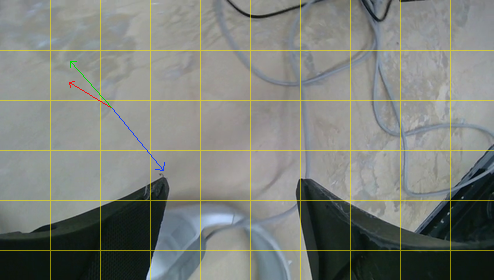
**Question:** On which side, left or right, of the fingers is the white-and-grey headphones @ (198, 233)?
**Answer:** Left, no doubt.

